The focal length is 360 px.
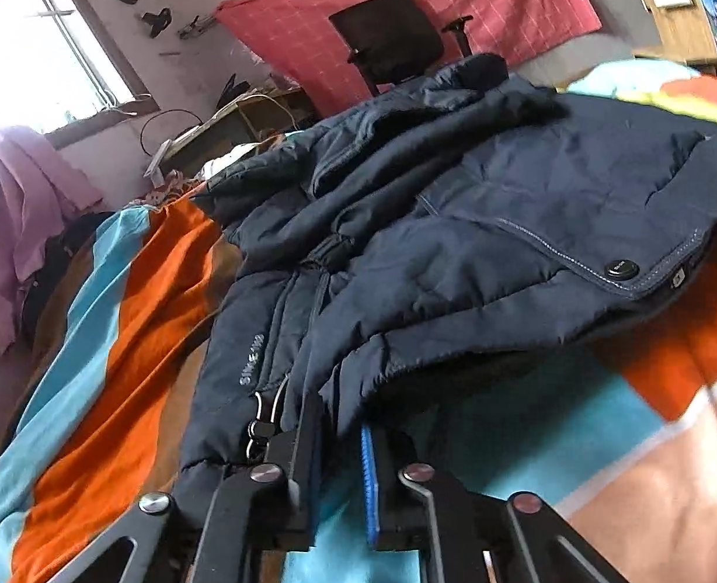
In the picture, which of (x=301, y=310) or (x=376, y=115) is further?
(x=376, y=115)

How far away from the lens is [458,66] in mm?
414

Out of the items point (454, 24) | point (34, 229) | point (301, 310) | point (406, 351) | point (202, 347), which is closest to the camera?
point (406, 351)

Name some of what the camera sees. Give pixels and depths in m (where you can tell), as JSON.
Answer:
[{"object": "striped blanket", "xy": [111, 339], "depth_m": 0.351}, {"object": "navy padded jacket", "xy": [479, 245]}, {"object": "drawcord toggle", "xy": [260, 432]}, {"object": "office chair", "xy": [394, 38], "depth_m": 1.367}]

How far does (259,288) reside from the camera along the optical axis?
33.8cm

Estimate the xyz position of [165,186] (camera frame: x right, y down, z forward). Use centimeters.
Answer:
(-47.2, -26.9, 76.8)

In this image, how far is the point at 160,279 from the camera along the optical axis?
421mm

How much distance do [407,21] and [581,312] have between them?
5.890ft

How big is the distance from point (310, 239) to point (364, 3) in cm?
165.3

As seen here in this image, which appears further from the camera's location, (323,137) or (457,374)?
(323,137)

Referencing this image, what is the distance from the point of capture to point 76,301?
0.381 m

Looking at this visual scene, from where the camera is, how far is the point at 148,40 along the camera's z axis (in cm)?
110.2

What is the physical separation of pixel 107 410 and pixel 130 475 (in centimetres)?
8.8

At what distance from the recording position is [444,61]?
4.848 feet

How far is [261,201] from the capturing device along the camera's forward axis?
0.450m

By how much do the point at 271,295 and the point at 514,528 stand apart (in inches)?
11.51

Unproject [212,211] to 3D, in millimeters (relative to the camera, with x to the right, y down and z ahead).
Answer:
(-204, -115, 465)

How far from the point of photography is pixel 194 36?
4.697 feet
